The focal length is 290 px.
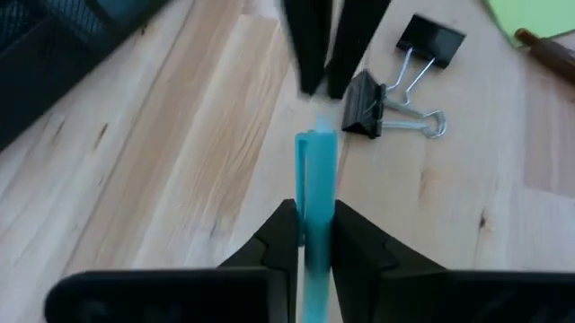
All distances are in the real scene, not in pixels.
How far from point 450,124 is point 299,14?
13.0cm

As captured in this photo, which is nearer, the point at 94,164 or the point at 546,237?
the point at 546,237

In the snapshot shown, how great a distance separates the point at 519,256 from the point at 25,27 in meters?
0.313

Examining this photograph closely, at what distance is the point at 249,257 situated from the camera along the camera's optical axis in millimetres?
64

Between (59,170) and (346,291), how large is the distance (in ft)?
0.559

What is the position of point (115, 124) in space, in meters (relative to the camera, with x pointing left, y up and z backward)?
(0.103, 0.024, -0.171)

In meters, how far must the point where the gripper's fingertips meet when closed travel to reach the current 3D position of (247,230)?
0.053

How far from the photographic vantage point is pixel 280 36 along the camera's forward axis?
0.187 meters

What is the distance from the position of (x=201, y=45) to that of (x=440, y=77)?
150 mm

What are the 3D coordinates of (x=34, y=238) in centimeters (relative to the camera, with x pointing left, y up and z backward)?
(13.4, -3.9, -15.2)

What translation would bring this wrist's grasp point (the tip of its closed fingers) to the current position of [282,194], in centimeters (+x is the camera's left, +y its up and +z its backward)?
(1.4, 0.3, -4.5)

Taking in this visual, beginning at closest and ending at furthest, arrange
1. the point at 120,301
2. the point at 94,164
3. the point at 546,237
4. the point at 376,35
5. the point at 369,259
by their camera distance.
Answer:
1. the point at 120,301
2. the point at 369,259
3. the point at 546,237
4. the point at 94,164
5. the point at 376,35

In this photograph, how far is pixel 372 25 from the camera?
67 millimetres

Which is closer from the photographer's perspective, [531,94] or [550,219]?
[550,219]

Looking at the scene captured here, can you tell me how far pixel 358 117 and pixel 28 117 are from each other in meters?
0.192

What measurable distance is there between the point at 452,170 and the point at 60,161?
0.718 ft

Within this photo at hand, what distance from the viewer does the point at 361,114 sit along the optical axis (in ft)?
0.512

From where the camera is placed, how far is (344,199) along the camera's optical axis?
15.2cm

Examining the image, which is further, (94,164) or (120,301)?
(94,164)

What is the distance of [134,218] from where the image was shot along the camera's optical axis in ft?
0.502

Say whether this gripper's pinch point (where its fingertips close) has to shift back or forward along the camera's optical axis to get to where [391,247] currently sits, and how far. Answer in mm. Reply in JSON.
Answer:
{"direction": "back", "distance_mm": 41}

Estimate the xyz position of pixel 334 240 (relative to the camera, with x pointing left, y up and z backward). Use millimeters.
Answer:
(-14, -23, -90)

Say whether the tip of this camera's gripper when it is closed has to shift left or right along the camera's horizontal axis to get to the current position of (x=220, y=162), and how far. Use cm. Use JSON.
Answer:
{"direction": "left", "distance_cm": 4.8}

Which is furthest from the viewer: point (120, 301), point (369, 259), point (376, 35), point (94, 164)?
point (376, 35)

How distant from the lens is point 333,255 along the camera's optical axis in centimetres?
9.3

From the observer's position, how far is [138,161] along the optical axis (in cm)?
16.3

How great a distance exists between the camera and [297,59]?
7.9 centimetres
